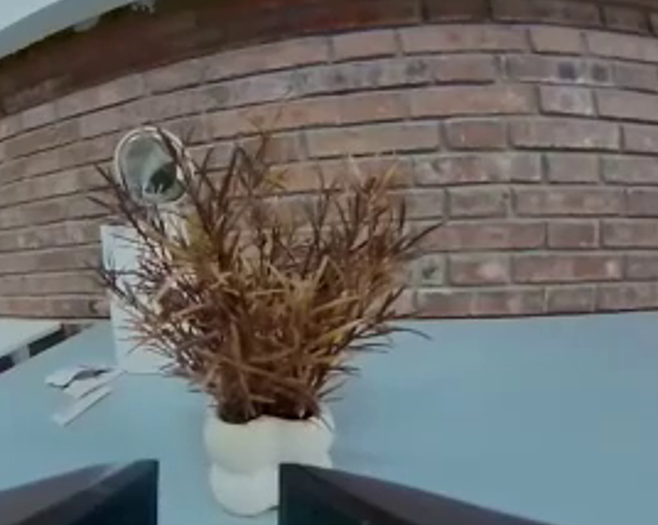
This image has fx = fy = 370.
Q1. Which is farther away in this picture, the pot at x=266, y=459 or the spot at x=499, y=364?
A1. the spot at x=499, y=364

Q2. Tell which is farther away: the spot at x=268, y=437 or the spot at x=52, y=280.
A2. the spot at x=52, y=280

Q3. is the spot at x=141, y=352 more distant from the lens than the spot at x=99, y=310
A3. no

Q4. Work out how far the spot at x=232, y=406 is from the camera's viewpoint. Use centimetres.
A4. 22.5 centimeters

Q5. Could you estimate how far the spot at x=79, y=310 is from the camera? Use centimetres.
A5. 73.0 centimeters

